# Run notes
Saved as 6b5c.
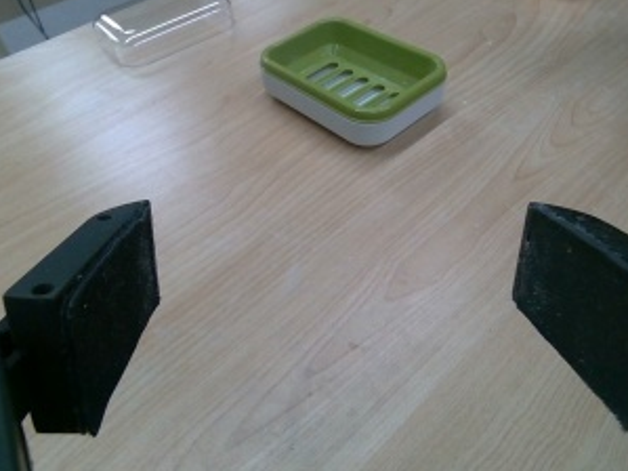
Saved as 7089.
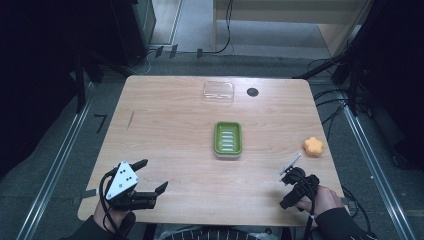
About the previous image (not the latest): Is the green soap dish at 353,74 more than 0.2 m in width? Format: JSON {"result": false}
